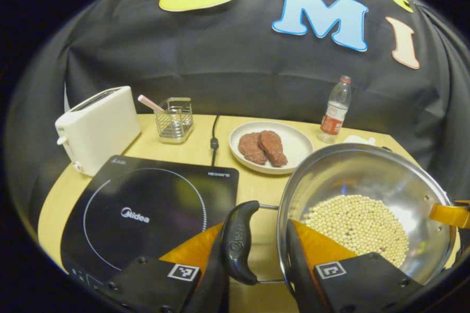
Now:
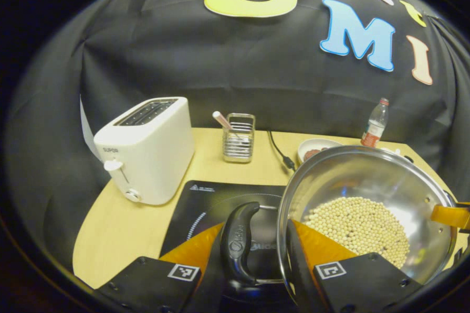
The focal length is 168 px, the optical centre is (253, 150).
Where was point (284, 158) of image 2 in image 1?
[212, 139]
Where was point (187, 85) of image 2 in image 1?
[143, 75]
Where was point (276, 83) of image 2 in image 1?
[223, 67]
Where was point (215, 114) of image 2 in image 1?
[140, 97]
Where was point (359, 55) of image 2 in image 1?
[321, 34]
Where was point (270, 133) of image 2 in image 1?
[217, 117]
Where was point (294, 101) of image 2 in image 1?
[243, 84]
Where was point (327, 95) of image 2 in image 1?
[281, 77]
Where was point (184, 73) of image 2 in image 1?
[141, 65]
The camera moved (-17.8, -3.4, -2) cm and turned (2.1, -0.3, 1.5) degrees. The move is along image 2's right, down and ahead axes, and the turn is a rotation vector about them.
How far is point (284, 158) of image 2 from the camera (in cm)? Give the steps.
Same point in image 1: (212, 139)
Lens distortion: small
Without the rotation = (212, 139) rotated by (-2.1, 0.3, -1.5) degrees = (213, 146)
Shift in x = 213 − 284 = -71 px
Pixels from centre = 213 − 253 = -40 px
Depth = (focal length × move right − pixels from centre × move ahead) ÷ shift = (168 × (-17.8) − (-40) × (-2)) ÷ (-71) = (-2990.4 − 80) ÷ (-71) = -3070.4 ÷ (-71) = 43.2 cm
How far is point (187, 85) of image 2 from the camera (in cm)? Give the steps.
Same point in image 1: (143, 75)
Lens distortion: too large to triangulate
Estimated depth ≈ 48.2 cm
